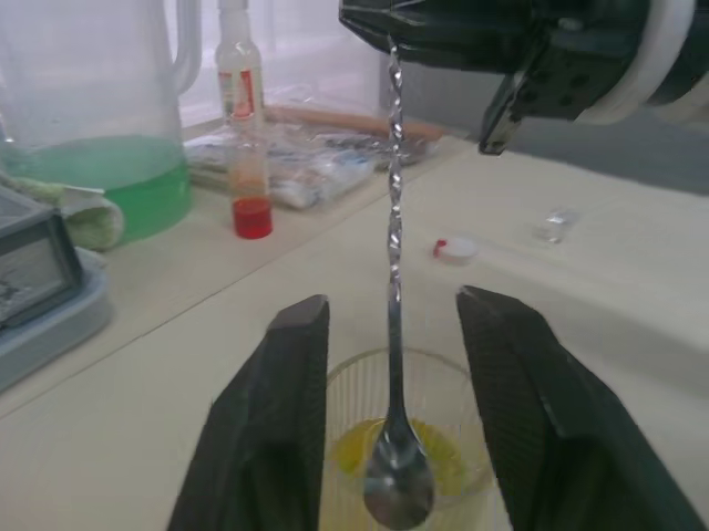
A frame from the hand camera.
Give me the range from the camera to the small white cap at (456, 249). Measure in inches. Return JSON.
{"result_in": 15.5}
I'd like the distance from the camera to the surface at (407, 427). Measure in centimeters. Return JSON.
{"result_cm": 10.3}
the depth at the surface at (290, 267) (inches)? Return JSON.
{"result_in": 15.0}
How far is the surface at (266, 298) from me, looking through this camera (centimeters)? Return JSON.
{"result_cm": 34.4}
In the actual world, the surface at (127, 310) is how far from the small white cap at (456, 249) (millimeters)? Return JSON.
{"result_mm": 275}
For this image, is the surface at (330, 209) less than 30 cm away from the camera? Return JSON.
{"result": false}
